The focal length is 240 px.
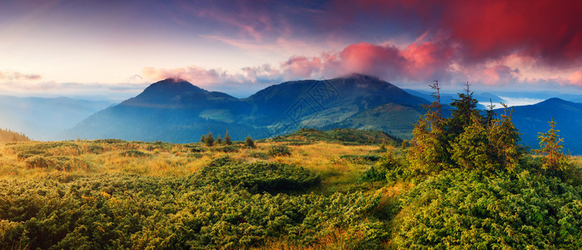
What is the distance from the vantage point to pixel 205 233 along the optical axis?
7738mm

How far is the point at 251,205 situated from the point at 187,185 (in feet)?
17.2

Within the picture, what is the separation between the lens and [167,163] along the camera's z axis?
19719 millimetres

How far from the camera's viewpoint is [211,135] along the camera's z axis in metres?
40.6

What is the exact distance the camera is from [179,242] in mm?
7344

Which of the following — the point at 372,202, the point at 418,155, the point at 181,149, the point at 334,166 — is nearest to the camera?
the point at 372,202

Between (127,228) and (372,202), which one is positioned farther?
(372,202)

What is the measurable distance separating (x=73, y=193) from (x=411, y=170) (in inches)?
553

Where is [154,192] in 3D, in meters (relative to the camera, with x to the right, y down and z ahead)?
(-6.55, 3.21, 11.53)

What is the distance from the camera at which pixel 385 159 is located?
14.8 metres

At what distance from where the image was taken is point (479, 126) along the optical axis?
9961 mm

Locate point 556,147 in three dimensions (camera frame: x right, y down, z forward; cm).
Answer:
(904, 75, 819)

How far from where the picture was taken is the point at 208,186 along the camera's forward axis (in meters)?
12.6

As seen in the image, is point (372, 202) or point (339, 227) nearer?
point (339, 227)

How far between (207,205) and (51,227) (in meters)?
4.53

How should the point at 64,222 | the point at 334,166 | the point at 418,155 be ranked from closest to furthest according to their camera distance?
the point at 64,222
the point at 418,155
the point at 334,166

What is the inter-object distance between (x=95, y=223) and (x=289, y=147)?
3095cm

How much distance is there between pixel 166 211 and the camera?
9461mm

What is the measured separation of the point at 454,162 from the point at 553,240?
5.65 meters

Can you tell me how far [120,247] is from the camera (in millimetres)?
6660

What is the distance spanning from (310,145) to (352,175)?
33.7m

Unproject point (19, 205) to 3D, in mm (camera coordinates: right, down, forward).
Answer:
(-8075, 2390, 7156)

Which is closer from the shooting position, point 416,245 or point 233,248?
point 416,245
